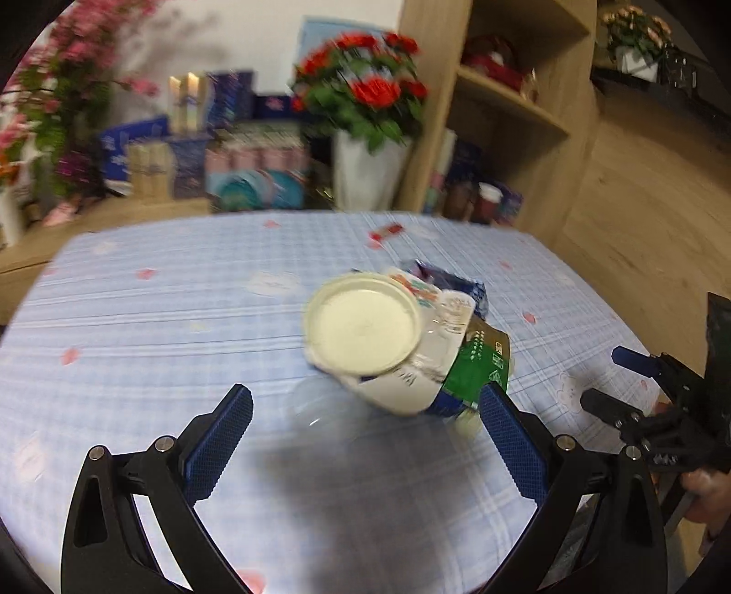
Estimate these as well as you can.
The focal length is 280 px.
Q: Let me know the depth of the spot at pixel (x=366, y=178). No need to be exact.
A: About 21 inches.
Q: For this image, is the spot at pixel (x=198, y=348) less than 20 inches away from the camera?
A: Yes.
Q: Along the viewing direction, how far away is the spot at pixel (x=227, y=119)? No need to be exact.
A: About 20 inches.
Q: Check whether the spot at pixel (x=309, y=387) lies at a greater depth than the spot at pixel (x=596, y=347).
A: No.
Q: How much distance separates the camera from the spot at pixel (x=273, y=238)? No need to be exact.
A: About 17 inches.
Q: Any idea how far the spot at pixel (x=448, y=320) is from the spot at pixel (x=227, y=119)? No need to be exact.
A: About 26 inches.
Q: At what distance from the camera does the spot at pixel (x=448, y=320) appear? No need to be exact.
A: About 10 inches.
